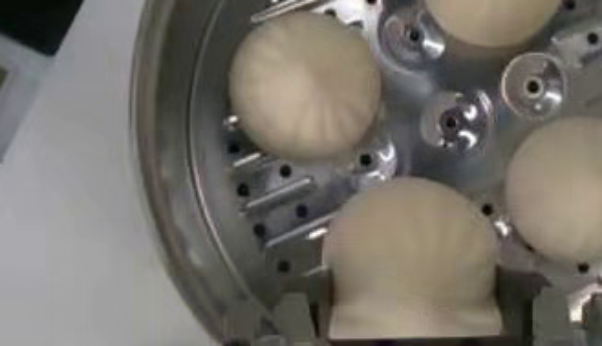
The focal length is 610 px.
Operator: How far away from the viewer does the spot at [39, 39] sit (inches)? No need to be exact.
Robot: ~39 in
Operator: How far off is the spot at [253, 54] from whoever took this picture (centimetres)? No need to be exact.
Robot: ~30 cm
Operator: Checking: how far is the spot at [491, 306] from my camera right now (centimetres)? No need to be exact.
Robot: ~22 cm
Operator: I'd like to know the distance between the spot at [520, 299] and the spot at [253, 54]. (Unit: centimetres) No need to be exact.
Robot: ~17 cm
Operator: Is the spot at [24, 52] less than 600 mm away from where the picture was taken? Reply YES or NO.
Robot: NO
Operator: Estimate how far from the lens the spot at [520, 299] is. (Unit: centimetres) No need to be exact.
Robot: ~20 cm
